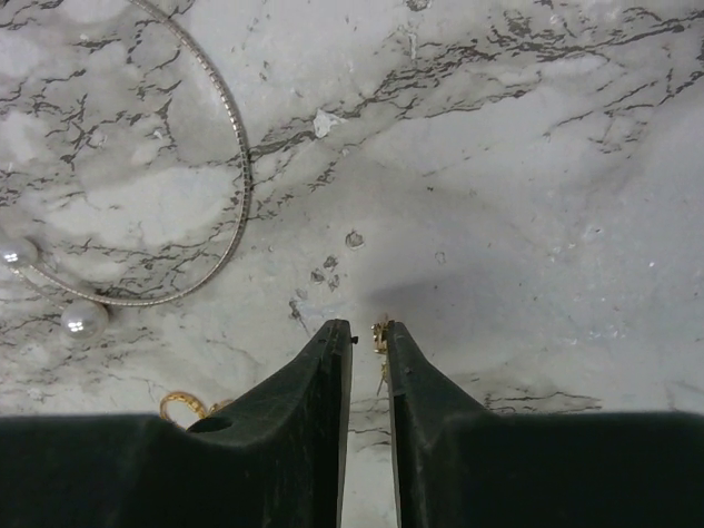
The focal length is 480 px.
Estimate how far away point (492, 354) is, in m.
0.165
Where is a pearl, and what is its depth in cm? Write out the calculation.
Position in the image: (85, 318)
Edges: (85, 300), (85, 339)
Apparent size = 339 − 300 = 39 px
Physical size ≈ 1.4 cm
Depth = focal length × physical size ÷ apparent size = 480 × 1.4 ÷ 39 = 17.2 cm
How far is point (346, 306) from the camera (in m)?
0.168
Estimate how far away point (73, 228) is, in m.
0.174
